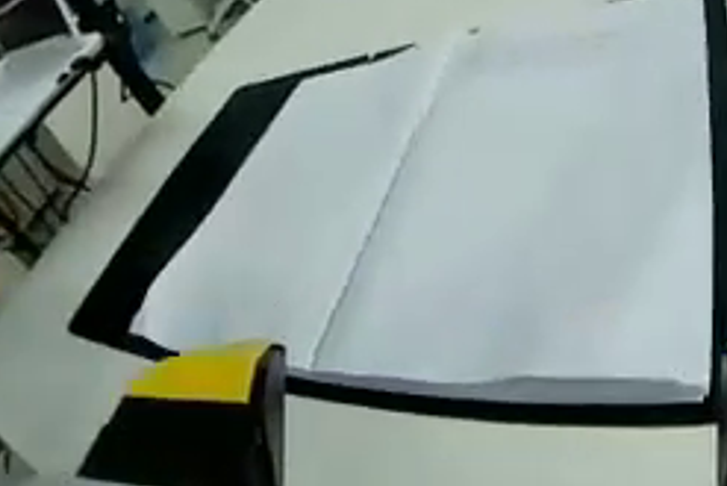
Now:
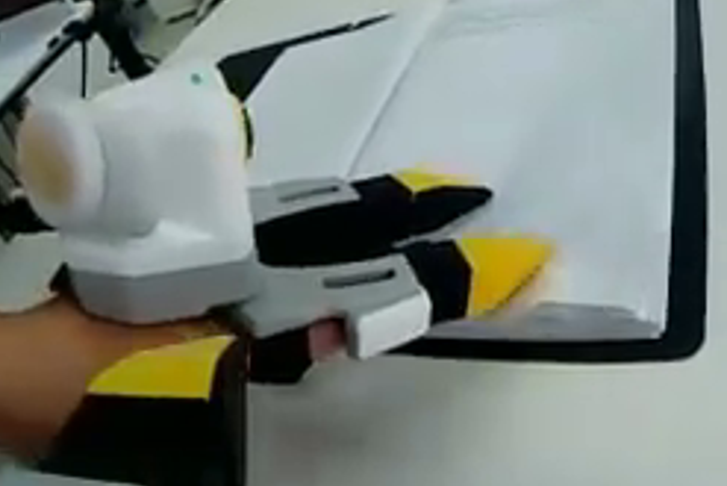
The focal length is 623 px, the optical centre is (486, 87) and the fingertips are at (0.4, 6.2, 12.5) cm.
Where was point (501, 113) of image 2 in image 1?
[532, 157]
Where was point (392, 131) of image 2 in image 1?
[418, 175]
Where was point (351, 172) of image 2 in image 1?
[377, 220]
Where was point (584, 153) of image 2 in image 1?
[616, 202]
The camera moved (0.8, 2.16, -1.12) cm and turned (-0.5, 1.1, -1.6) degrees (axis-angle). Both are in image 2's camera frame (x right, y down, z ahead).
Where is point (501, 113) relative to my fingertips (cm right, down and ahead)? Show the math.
Match in image 1: (532, 157)
Lens distortion: small
With the camera's turn undone = (532, 157) rotated by (0.5, -1.1, 1.6) degrees = (518, 153)
Disparity in y = 153 - 113 = 40 px
Pixels from centre = 153 - 87 = 66 px
Depth = (focal length · move down - pixels from centre · move ahead) / disparity = (623 · 2.16 - 66 · (-1.12)) / 40 = (1345.68 - (-73.92)) / 40 = 1419.6 / 40 = 35.5 cm
Right of the camera = (x - centre x) · depth / focal length = (501 - 486) · 35.5 / 623 = 0.9 cm
Down from the camera = (y - centre y) · depth / focal length = (113 - 87) · 35.5 / 623 = 1.5 cm
From the fingertips = (right, down, depth) - fingertips = (0.9, 1.5, 35.5) - (0.4, 6.2, 12.5) = (0.5, -4.7, 23.0) cm
Between the fingers? no
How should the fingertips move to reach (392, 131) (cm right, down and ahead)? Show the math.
Match in image 1: (418, 175)
Lens distortion: small
With the camera's turn undone = (418, 175) rotated by (0.5, -1.1, 1.6) degrees = (404, 168)
Disparity in y = 168 - 131 = 37 px
Pixels from centre = 168 - 87 = 81 px
Depth = (focal length · move down - pixels from centre · move ahead) / disparity = (623 · 2.16 - 81 · (-1.12)) / 37 = (1345.68 - (-90.72)) / 37 = 1436.4 / 37 = 38.8 cm
Right of the camera = (x - centre x) · depth / focal length = (392 - 486) · 38.8 / 623 = -5.9 cm
Down from the camera = (y - centre y) · depth / focal length = (131 - 87) · 38.8 / 623 = 2.7 cm
From the fingertips = (right, down, depth) - fingertips = (-5.9, 2.7, 38.8) - (0.4, 6.2, 12.5) = (-6.3, -3.5, 26.3) cm
Between the fingers? no
